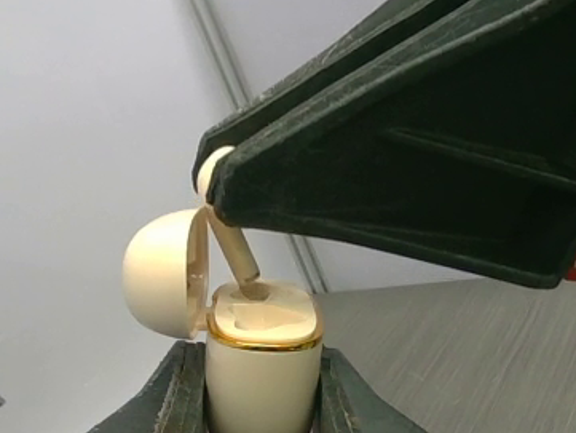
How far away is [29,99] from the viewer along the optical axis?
2.596 feet

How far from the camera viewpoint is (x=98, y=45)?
87.9 cm

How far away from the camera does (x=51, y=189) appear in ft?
2.615

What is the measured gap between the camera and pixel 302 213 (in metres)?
0.130

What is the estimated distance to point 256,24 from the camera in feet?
3.247

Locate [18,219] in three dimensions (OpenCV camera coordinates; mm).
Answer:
(-328, 4, 757)

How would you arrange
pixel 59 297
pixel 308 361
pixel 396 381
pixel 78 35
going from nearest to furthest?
1. pixel 308 361
2. pixel 396 381
3. pixel 59 297
4. pixel 78 35

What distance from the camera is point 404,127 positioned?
0.422 feet

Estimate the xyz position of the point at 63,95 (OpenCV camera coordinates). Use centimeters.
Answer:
(-29.3, -15.6, 82.8)

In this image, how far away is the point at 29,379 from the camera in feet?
2.409

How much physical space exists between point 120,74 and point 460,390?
2.031 ft

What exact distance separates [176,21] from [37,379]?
1.864ft

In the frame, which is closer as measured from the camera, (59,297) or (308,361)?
(308,361)

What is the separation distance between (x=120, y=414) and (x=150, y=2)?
94.2 centimetres

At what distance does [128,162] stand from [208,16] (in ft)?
0.942

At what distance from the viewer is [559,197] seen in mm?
140

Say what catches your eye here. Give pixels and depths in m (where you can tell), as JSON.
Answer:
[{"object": "held earbud", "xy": [235, 261]}, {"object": "charging case", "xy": [262, 411], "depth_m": 0.112}]

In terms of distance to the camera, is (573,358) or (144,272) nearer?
(144,272)
